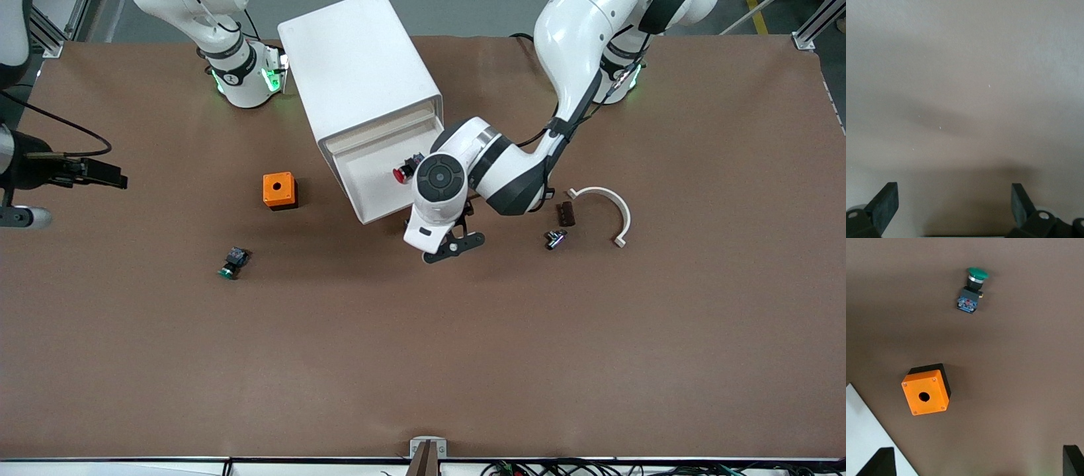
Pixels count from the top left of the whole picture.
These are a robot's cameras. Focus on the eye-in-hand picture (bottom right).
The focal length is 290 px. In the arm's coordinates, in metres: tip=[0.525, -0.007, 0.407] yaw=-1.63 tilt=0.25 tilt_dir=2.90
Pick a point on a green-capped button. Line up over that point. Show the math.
Green-capped button: pixel (972, 290)
Spot straight below the gripper: (1000, 301)
Offset right in the picture ≈ -0.052 m
Offset up in the picture ≈ 0.024 m
Picture right, in the arm's axes = (cos(yaw), sin(yaw)) = (cos(-1.63), sin(-1.63)) = (-0.059, -0.998)
Picture up, in the arm's axes = (-sin(yaw), cos(yaw)) = (0.998, -0.059)
Move = offset right × picture right + offset up × picture up = -0.052 × (-0.059, -0.998) + 0.024 × (0.998, -0.059) = (0.027, 0.050) m
New position = tip + move = (0.525, -0.007) + (0.027, 0.050) = (0.552, 0.043) m
Distance to move = √(0.027² + 0.050²) = 0.057 m
Lined up before the move (within 0.02 m)? 0.057 ≥ 0.02, so no
